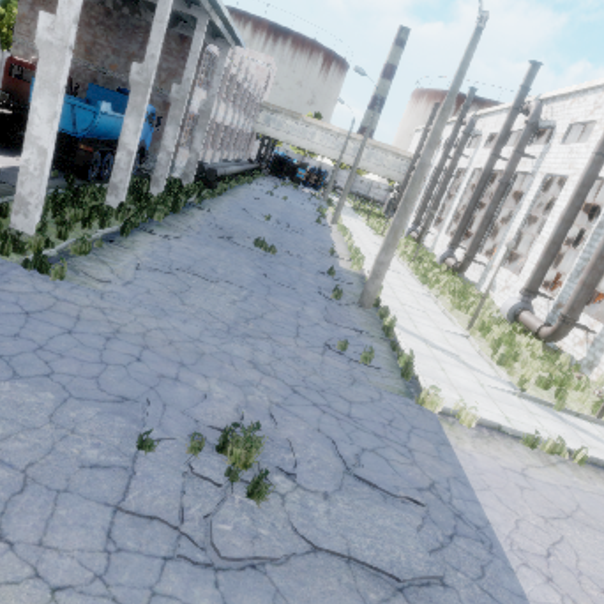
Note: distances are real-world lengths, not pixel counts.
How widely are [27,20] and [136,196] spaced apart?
16661mm

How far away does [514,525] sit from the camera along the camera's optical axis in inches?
329

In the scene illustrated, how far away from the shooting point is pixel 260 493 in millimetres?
6504

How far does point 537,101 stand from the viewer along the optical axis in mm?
33425

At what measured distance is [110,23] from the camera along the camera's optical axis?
31.7 metres

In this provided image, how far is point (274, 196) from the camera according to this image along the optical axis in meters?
48.0

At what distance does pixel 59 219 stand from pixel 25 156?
2.42 metres

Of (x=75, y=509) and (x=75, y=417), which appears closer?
(x=75, y=509)

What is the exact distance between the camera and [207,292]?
1428 cm

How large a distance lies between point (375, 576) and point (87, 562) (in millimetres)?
3103

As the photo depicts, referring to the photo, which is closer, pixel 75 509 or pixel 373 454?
pixel 75 509

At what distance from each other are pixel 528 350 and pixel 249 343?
13.7 metres

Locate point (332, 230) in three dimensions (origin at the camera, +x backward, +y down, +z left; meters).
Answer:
(-38.53, -4.59, -1.85)

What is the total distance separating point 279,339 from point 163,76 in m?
24.9

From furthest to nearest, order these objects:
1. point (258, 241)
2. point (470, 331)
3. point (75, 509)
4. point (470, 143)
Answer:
point (470, 143)
point (258, 241)
point (470, 331)
point (75, 509)

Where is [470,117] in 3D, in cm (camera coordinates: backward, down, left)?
(-4651, -1396, -1268)

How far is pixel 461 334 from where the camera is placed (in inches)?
789

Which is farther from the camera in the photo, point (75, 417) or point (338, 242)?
point (338, 242)

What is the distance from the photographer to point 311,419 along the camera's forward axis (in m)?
9.31

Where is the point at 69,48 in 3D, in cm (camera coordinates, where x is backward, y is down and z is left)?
(-1277, -563, 526)

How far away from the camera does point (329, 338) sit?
14.2 metres

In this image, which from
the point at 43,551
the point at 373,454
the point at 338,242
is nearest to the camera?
the point at 43,551

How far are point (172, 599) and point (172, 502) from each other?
1307mm
